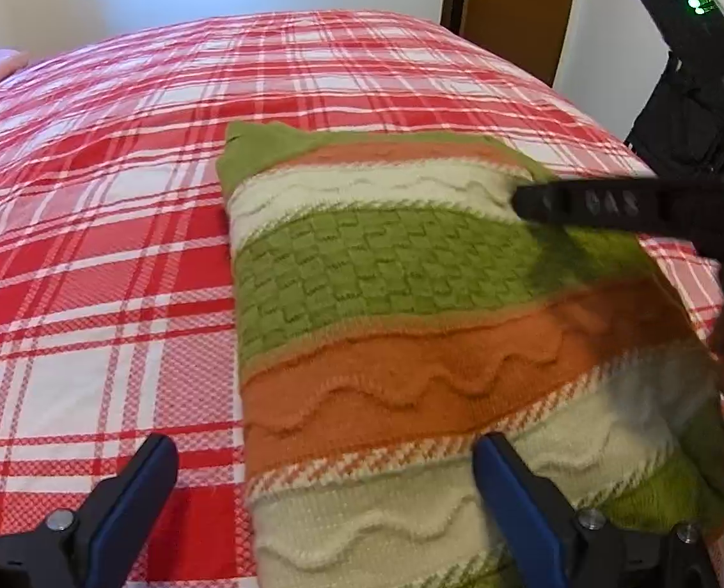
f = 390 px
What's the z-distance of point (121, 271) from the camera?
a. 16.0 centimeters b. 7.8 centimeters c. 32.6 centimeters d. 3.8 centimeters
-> a. 16.0 centimeters
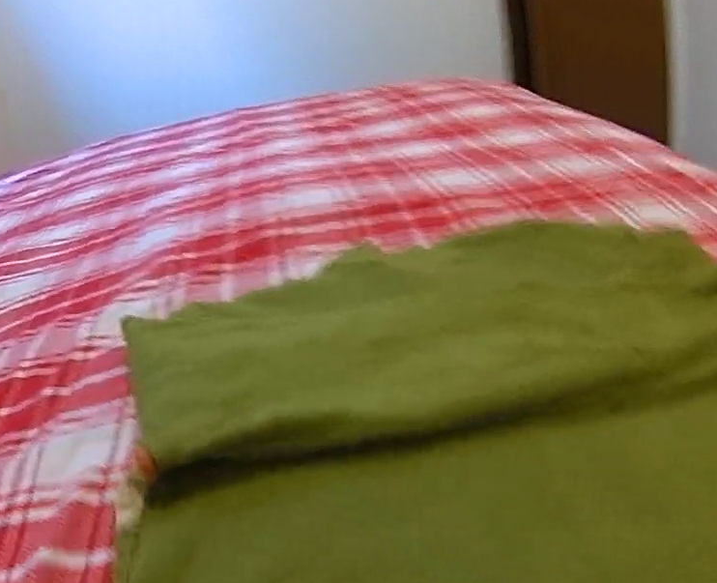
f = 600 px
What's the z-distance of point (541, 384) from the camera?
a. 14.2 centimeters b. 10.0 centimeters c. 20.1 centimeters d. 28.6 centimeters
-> d. 28.6 centimeters
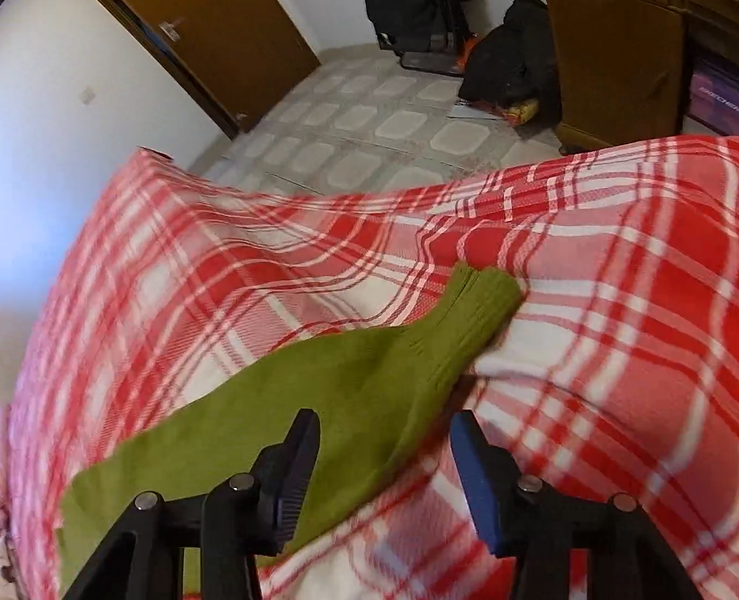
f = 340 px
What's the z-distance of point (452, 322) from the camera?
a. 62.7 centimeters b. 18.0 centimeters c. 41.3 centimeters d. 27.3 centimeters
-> b. 18.0 centimeters
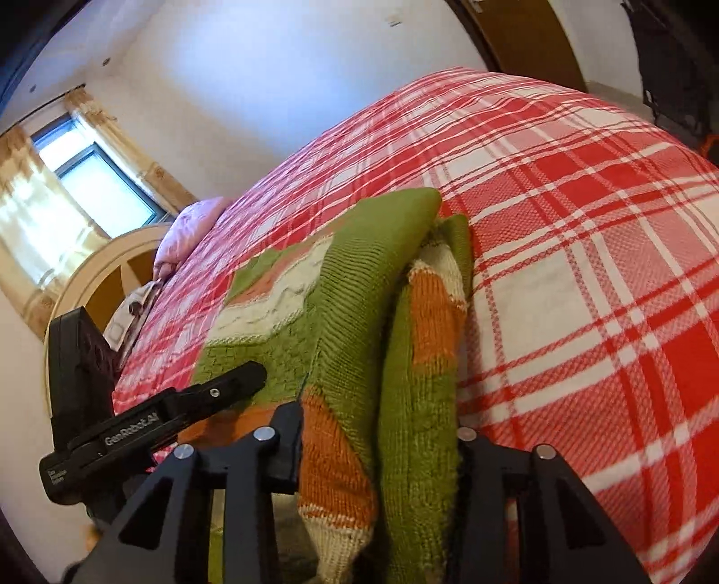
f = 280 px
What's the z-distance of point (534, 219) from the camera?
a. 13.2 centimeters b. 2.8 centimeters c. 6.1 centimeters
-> a. 13.2 centimeters
